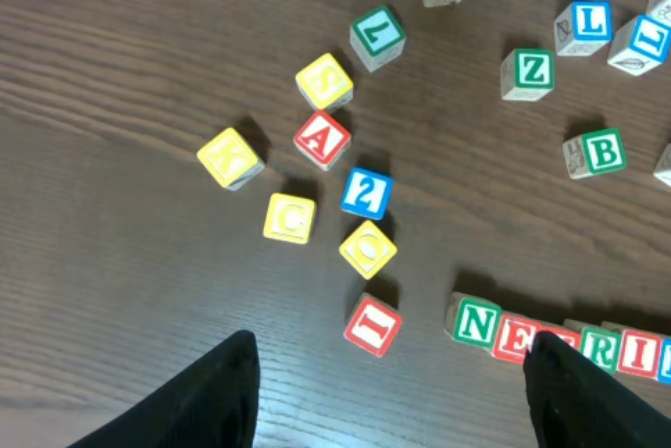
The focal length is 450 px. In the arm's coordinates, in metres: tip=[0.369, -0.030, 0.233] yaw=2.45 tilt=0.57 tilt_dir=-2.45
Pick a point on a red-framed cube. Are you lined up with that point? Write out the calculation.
Red-framed cube: at (322, 139)
Where the gripper would land: (349, 277)
Gap right in the picture ~ -0.021 m
Gap up in the picture ~ 0.094 m
Picture right, in the arm's axes = (cos(yaw), sin(yaw)) = (cos(2.45), sin(2.45)) = (-0.770, 0.638)
Picture up, in the arm's axes = (-sin(yaw), cos(yaw)) = (-0.638, -0.770)
Move = gap right * picture right + gap up * picture up = -0.021 * (-0.770, 0.638) + 0.094 * (-0.638, -0.770) = (-0.044, -0.086) m
New position = tip + move = (0.369, -0.030) + (-0.044, -0.086) = (0.325, -0.116) m
Length of the move = sqrt((-0.044)**2 + (-0.086)**2) = 0.097 m
Lined up (within 0.02 m)? 0.097 >= 0.02, so no
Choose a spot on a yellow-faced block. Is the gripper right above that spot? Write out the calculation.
Yellow-faced block: at (368, 251)
Where the gripper would land: (349, 277)
Gap right in the picture ~ 0.012 m
Gap up in the picture ~ 0.019 m
Picture right, in the arm's axes = (cos(yaw), sin(yaw)) = (cos(2.45), sin(2.45)) = (-0.770, 0.638)
Picture up, in the arm's axes = (-sin(yaw), cos(yaw)) = (-0.638, -0.770)
Move = gap right * picture right + gap up * picture up = 0.012 * (-0.770, 0.638) + 0.019 * (-0.638, -0.770) = (-0.021, -0.007) m
New position = tip + move = (0.369, -0.030) + (-0.021, -0.007) = (0.348, -0.037) m
Length of the move = sqrt((-0.021)**2 + (-0.007)**2) = 0.022 m
Lined up (within 0.02 m)? 0.022 >= 0.02, so no
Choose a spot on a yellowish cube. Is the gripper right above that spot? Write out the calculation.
Yellowish cube: at (229, 160)
Where the gripper would land: (349, 277)
Gap right in the picture ~ -0.083 m
Gap up in the picture ~ 0.078 m
Picture right, in the arm's axes = (cos(yaw), sin(yaw)) = (cos(2.45), sin(2.45)) = (-0.770, 0.638)
Picture up, in the arm's axes = (-sin(yaw), cos(yaw)) = (-0.638, -0.770)
Move = gap right * picture right + gap up * picture up = -0.083 * (-0.770, 0.638) + 0.078 * (-0.638, -0.770) = (0.014, -0.113) m
New position = tip + move = (0.369, -0.030) + (0.014, -0.113) = (0.383, -0.143) m
Length of the move = sqrt(0.014**2 + (-0.113)**2) = 0.114 m
Lined up (within 0.02 m)? 0.114 >= 0.02, so no
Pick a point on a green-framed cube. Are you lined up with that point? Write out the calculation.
Green-framed cube: at (375, 31)
Where the gripper would land: (349, 277)
Gap right in the picture ~ 0.014 m
Gap up in the picture ~ 0.173 m
Picture right, in the arm's axes = (cos(yaw), sin(yaw)) = (cos(2.45), sin(2.45)) = (-0.770, 0.638)
Picture up, in the arm's axes = (-sin(yaw), cos(yaw)) = (-0.638, -0.770)
Move = gap right * picture right + gap up * picture up = 0.014 * (-0.770, 0.638) + 0.173 * (-0.638, -0.770) = (-0.121, -0.124) m
New position = tip + move = (0.369, -0.030) + (-0.121, -0.124) = (0.248, -0.154) m
Length of the move = sqrt((-0.121)**2 + (-0.124)**2) = 0.173 m
Lined up (within 0.02 m)? 0.173 >= 0.02, so no
